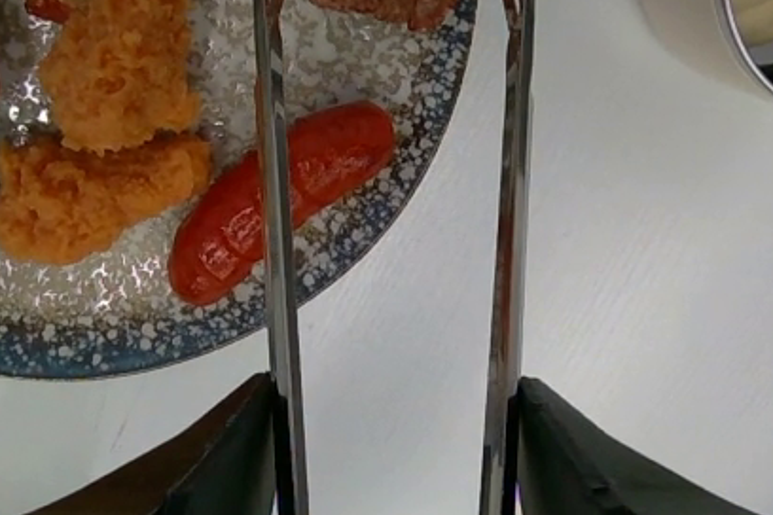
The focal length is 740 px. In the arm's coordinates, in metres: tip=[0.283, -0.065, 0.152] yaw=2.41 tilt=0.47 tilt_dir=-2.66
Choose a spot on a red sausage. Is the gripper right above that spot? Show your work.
Red sausage: pixel (341, 146)
Spot straight below the gripper: (344, 207)
Gap right in the picture ≈ -0.001 m
Gap up in the picture ≈ 0.027 m
Picture right, in the arm's axes = (cos(yaw), sin(yaw)) = (cos(2.41), sin(2.41)) = (-0.744, 0.668)
Picture up, in the arm's axes = (-sin(yaw), cos(yaw)) = (-0.668, -0.744)
Move = gap right × picture right + gap up × picture up = -0.001 × (-0.744, 0.668) + 0.027 × (-0.668, -0.744) = (-0.017, -0.021) m
Goal = tip + move = (0.283, -0.065) + (-0.017, -0.021) = (0.266, -0.086) m
Length of the move = √((-0.017)² + (-0.021)²) = 0.027 m
Lined up (within 0.02 m)? 0.027 ≥ 0.02, so no
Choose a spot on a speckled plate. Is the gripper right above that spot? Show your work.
Speckled plate: pixel (101, 317)
Spot straight below the gripper: (344, 207)
Gap right in the picture ≈ -0.089 m
Gap up in the picture ≈ -0.038 m
Picture right, in the arm's axes = (cos(yaw), sin(yaw)) = (cos(2.41), sin(2.41)) = (-0.744, 0.668)
Picture up, in the arm's axes = (-sin(yaw), cos(yaw)) = (-0.668, -0.744)
Move = gap right × picture right + gap up × picture up = -0.089 × (-0.744, 0.668) + (-0.038) × (-0.668, -0.744) = (0.092, -0.031) m
Goal = tip + move = (0.283, -0.065) + (0.092, -0.031) = (0.375, -0.096) m
Length of the move = √(0.092² + (-0.031)²) = 0.097 m
Lined up (within 0.02 m)? 0.097 ≥ 0.02, so no
